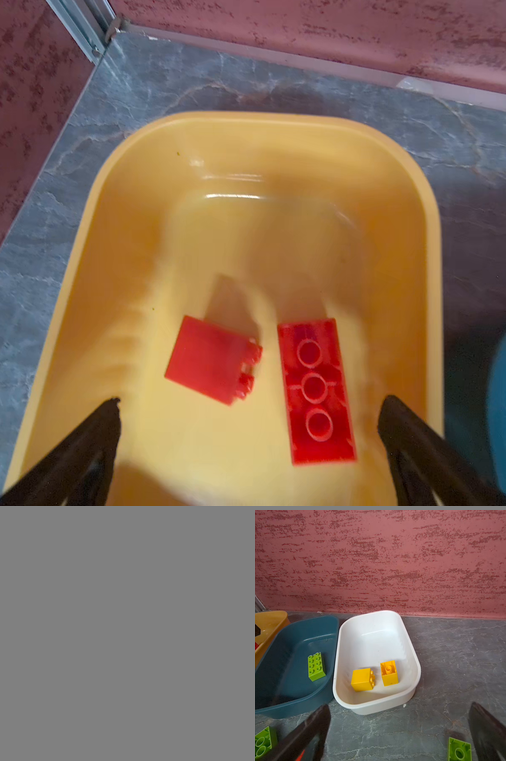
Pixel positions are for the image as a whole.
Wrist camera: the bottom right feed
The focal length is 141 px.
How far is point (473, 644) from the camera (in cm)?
37.8
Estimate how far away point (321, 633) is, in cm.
43.8
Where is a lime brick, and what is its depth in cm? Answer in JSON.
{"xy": [459, 750], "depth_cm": 21.3}
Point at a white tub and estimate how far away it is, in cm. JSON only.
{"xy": [377, 619], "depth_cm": 41.5}
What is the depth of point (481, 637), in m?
0.39
